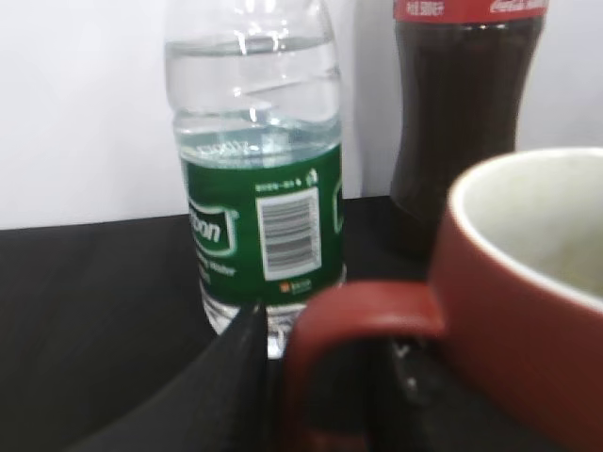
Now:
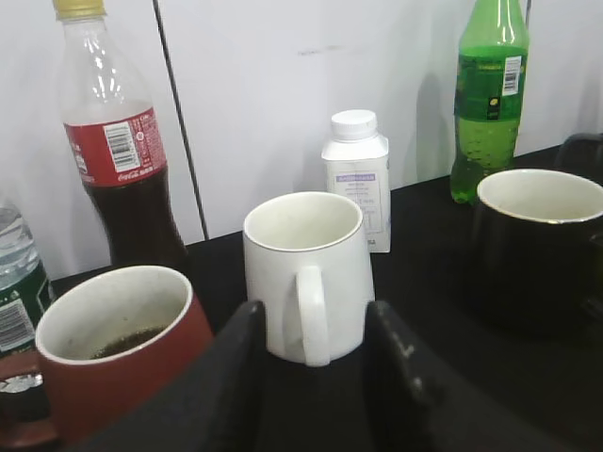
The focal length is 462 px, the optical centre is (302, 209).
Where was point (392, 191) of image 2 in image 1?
out of view
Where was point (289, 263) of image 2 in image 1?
out of view
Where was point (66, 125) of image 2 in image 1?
out of view
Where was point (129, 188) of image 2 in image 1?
[496, 33]
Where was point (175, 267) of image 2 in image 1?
hidden
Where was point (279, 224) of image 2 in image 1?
out of view
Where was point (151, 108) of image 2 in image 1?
out of view
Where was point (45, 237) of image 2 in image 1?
hidden
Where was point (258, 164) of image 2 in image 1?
[601, 76]
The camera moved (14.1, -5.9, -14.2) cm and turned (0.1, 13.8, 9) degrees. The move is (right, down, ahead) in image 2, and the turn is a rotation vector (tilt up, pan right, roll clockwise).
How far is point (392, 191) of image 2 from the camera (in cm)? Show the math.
Same point in image 1: out of view, so can't triangulate
Depth ≈ 52.6 cm
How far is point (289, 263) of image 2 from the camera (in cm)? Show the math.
Same point in image 1: out of view, so can't triangulate
Depth ≈ 27.5 cm
